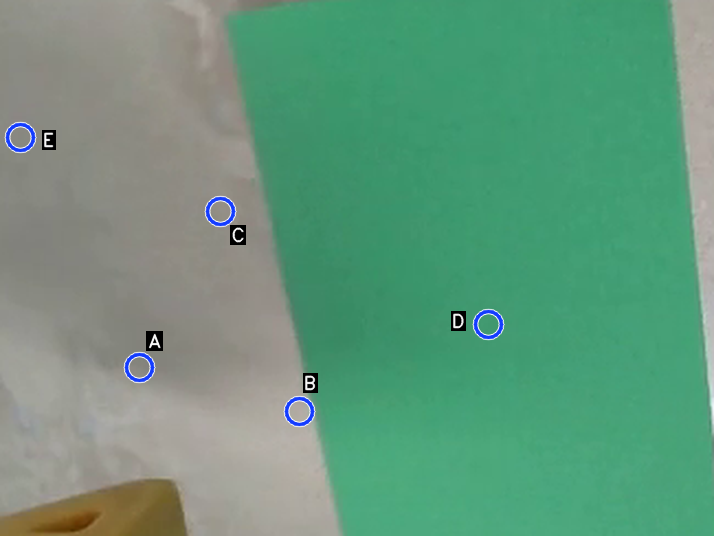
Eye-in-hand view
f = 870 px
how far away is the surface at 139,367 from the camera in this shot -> ~27.5 centimeters
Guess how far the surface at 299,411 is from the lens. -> ~22.6 centimeters
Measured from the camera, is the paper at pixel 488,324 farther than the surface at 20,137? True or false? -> false
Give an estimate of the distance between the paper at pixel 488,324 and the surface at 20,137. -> ~17.6 centimeters
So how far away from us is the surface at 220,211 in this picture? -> ~22.0 centimeters
